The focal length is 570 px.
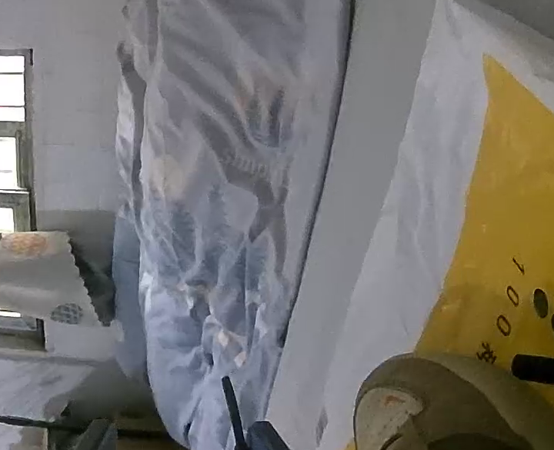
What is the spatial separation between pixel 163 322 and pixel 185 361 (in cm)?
9.8

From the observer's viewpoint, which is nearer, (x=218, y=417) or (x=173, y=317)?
(x=218, y=417)

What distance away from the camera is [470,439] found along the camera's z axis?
205mm

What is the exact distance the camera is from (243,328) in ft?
2.91

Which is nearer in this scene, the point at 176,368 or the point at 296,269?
the point at 296,269

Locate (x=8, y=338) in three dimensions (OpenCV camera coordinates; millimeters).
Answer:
(-862, 357, 1694)

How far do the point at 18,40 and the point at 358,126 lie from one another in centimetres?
108.4

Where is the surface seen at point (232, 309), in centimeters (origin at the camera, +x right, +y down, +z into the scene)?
(-6.9, 13.3, 89.8)

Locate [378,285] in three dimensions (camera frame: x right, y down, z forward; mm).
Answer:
(67, 38, 374)

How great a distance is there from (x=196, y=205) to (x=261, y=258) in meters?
0.19

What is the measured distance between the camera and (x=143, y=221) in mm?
1093

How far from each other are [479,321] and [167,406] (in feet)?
3.91

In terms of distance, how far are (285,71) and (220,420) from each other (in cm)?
62.3

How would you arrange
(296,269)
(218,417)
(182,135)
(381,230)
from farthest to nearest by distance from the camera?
(218,417), (182,135), (296,269), (381,230)

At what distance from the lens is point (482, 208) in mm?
270

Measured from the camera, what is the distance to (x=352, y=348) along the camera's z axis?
1.322ft

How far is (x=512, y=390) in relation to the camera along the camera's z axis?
0.744 ft

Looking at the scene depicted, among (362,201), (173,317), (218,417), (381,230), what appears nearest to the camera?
(381,230)

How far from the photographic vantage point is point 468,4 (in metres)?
0.26

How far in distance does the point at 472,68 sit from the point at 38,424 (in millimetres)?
1677

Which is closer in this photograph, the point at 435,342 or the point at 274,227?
the point at 435,342

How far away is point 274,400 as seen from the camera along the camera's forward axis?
697 millimetres

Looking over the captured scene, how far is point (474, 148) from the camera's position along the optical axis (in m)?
0.28
